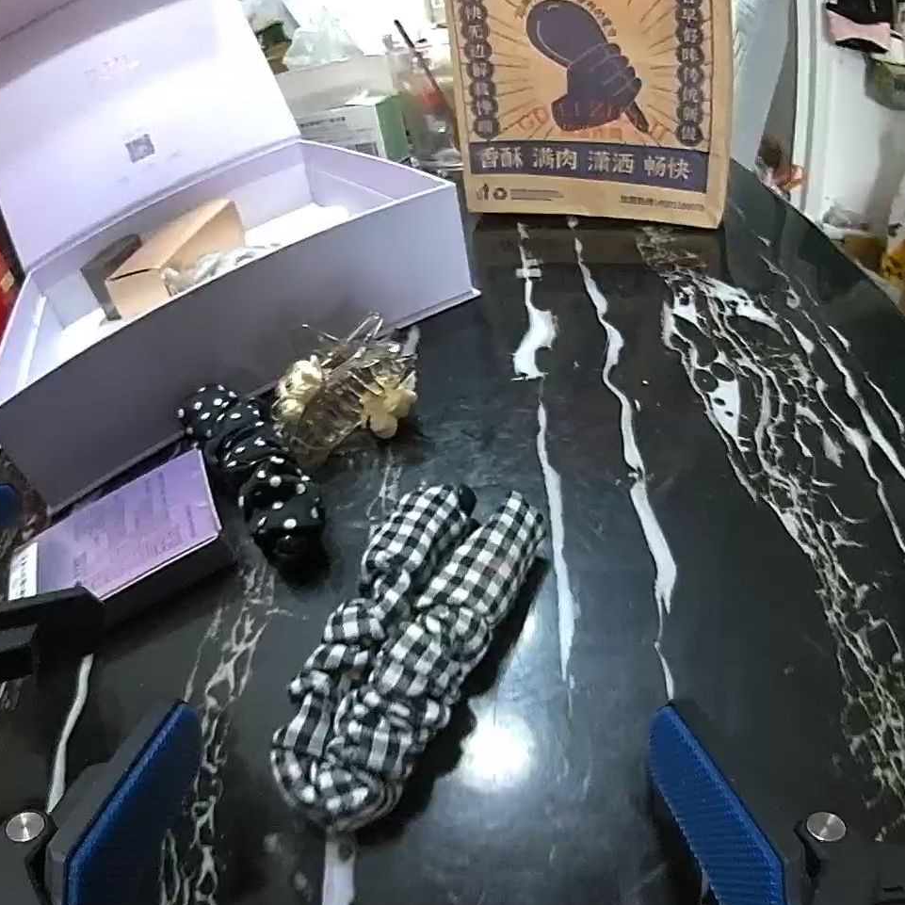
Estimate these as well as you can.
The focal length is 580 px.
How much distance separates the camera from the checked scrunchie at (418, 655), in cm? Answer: 12.2 centimeters
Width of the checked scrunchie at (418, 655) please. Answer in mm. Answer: 34 millimeters
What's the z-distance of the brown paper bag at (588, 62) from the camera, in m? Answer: 0.222 meters
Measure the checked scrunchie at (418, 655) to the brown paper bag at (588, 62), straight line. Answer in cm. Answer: 30.6 centimeters
